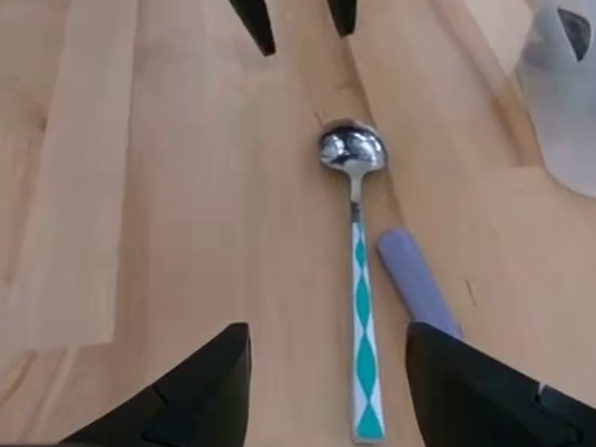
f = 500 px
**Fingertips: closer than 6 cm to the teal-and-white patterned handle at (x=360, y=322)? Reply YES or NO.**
NO

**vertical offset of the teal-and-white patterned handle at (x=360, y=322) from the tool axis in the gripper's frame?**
down 4.6 cm

